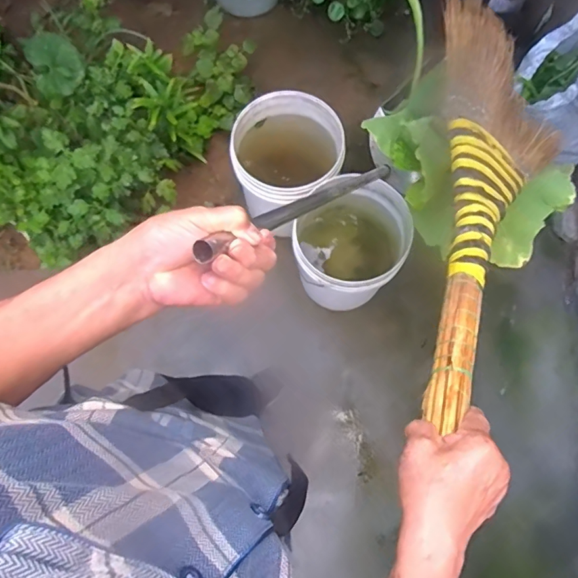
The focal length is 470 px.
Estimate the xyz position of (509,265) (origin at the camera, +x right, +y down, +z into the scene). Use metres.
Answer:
(0.349, -0.038, 0.738)

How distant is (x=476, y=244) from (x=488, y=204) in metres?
0.069

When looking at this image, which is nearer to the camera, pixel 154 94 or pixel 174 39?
pixel 154 94

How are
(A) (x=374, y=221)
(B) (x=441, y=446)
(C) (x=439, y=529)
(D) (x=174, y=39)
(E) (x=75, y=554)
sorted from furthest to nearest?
(D) (x=174, y=39) > (A) (x=374, y=221) > (B) (x=441, y=446) > (C) (x=439, y=529) > (E) (x=75, y=554)

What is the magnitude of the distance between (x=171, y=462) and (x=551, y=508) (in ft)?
4.864

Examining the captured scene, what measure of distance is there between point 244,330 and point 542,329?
0.976 meters

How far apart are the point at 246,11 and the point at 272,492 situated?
5.962 feet

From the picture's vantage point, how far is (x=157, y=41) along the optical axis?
1849 mm

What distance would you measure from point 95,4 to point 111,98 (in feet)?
1.099

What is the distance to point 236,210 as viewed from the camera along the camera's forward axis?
366 mm

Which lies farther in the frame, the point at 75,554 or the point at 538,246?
the point at 538,246

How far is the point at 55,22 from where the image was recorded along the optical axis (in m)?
1.156

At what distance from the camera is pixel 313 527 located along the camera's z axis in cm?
139.7

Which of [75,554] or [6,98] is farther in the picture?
[6,98]

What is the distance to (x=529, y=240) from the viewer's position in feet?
2.369

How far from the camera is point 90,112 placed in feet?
4.059

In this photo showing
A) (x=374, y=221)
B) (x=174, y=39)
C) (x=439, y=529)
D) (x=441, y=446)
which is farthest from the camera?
(x=174, y=39)

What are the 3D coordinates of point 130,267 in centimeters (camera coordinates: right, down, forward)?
(-12.3, -1.7, 36.2)

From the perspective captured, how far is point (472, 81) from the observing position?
2.276ft

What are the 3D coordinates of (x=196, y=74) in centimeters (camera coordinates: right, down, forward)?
(-32.3, -75.0, 162.6)

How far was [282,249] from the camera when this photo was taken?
1.458m

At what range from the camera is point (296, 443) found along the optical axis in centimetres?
152.3
